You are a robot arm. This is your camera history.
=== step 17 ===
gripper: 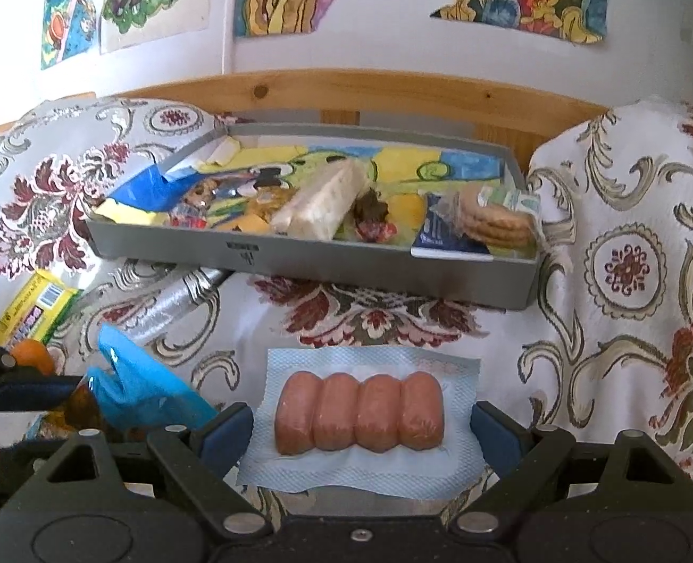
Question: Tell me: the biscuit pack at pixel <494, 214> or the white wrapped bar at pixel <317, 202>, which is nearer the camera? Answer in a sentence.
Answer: Measured from the camera, the closer of the biscuit pack at pixel <494, 214> and the white wrapped bar at pixel <317, 202> is the biscuit pack.

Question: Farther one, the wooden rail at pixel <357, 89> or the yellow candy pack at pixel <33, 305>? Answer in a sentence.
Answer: Given the wooden rail at pixel <357, 89> and the yellow candy pack at pixel <33, 305>, the farther one from the lens is the wooden rail.

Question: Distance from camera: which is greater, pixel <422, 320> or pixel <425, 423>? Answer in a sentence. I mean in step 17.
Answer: Of the two, pixel <422, 320> and pixel <425, 423>, the farther is pixel <422, 320>.

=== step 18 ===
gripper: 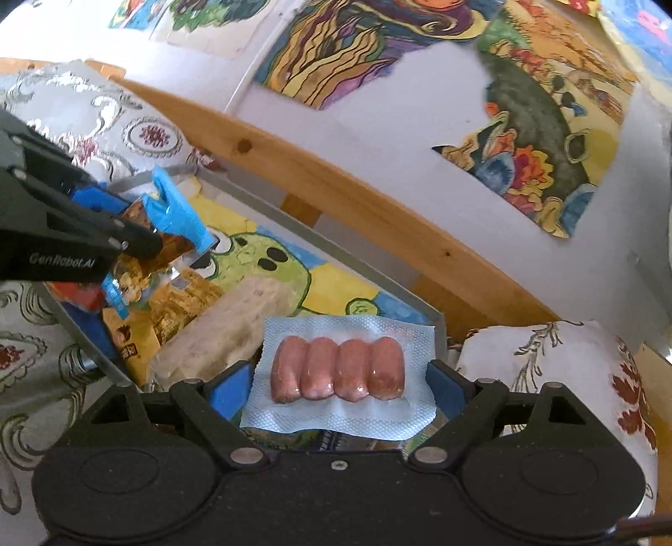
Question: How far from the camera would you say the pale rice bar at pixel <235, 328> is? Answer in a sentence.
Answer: Seen from the camera, the pale rice bar at pixel <235, 328> lies at a depth of 18.1 cm.

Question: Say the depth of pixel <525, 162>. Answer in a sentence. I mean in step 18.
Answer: Along the camera's viewing axis, pixel <525, 162> is 35.5 cm out.

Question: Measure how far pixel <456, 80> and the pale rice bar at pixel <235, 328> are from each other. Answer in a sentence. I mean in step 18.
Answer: Pixel <456, 80> and the pale rice bar at pixel <235, 328> are 41.6 cm apart.

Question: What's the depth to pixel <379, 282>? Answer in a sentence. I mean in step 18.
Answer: Seen from the camera, pixel <379, 282> lies at a depth of 34.6 cm.

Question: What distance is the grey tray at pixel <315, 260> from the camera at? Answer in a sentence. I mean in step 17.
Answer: The image puts the grey tray at pixel <315, 260> at a depth of 24.4 cm.

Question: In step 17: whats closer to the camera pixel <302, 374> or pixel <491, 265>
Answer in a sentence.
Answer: From the camera's viewpoint, the closer of pixel <302, 374> and pixel <491, 265> is pixel <302, 374>.

